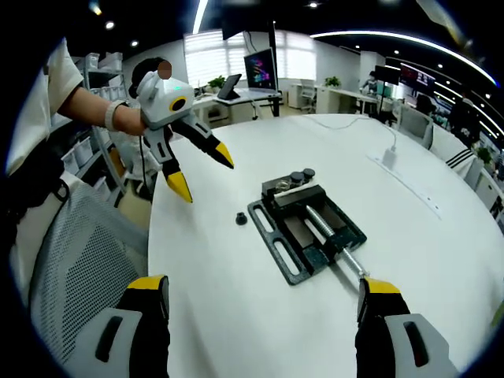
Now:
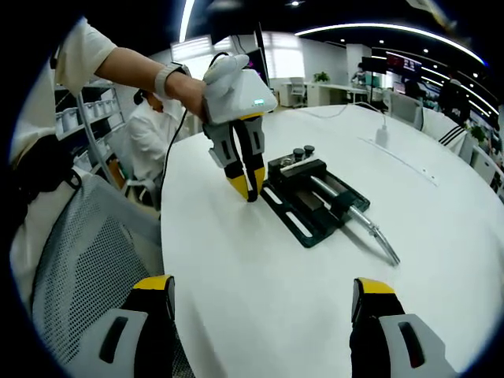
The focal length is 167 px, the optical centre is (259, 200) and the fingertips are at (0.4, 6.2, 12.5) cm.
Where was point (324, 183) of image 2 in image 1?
[320, 217]
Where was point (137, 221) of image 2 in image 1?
[125, 233]
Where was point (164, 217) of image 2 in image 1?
[152, 232]
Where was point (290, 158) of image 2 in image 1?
[286, 182]
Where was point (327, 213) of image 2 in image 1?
[318, 252]
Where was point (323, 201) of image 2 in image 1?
[315, 236]
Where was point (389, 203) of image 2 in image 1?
[387, 238]
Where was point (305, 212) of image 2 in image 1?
[295, 246]
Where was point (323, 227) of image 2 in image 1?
[311, 266]
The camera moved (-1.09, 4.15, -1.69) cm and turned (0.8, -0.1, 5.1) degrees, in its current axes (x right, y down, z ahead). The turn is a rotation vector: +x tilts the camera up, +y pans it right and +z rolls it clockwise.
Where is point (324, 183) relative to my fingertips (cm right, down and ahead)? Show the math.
Same point in image 1: (320, 217)
Lens distortion: small
With the camera's turn undone = (320, 217) rotated by (-0.8, 0.1, -5.1) degrees = (322, 214)
Shift in y = 214 - 183 = 31 px
Pixels from centre = 214 - 200 = 14 px
Depth = (focal length * move down - pixels from centre * move ahead) / shift = (167 * 4.15 - 14 * (-1.69)) / 31 = (693.05 - (-23.66)) / 31 = 716.71 / 31 = 23.1 cm
Right of the camera: about 9.5 cm
Down from the camera: about -2.5 cm
From the fingertips = (right, down, depth) - fingertips = (9.5, -2.5, 23.1) - (0.4, 6.2, 12.5) = (9.1, -8.7, 10.6) cm
Would the fingertips close on that exact spot? no
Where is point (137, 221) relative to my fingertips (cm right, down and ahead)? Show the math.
Same point in image 1: (125, 233)
Lens distortion: too large to triangulate
Depth by eye: about 22.7 cm
Right of the camera: about -20.8 cm
Down from the camera: about 3.6 cm
From the fingertips = (right, down, depth) - fingertips = (-20.8, 3.6, 22.7) - (0.4, 6.2, 12.5) = (-21.2, -2.6, 10.2) cm
Would the fingertips close on that exact spot? no
